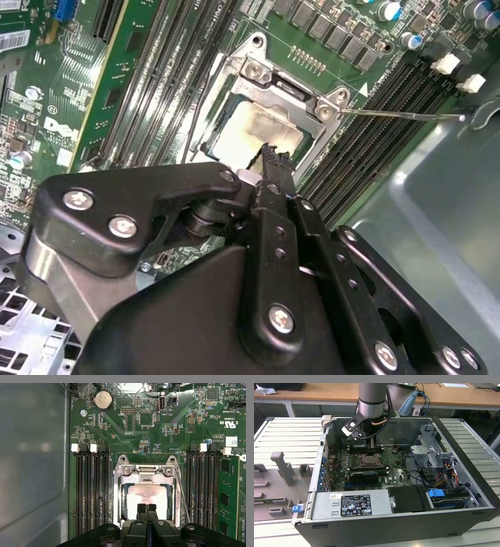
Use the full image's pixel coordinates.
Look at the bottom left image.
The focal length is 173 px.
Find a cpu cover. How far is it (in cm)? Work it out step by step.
Position in the image: (147, 476)
Edge pixels: (113, 490), (182, 491)
Size in the image = √((182 − 113)² + (491 − 490)²) = 69 px
Physical size ≈ 7.8 cm
Distance = focal length × physical size ÷ size in the image = 173 × 7.8 ÷ 69 = 19.6 cm
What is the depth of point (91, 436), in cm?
19.9
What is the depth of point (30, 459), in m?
0.135
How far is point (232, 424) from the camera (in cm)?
19.2
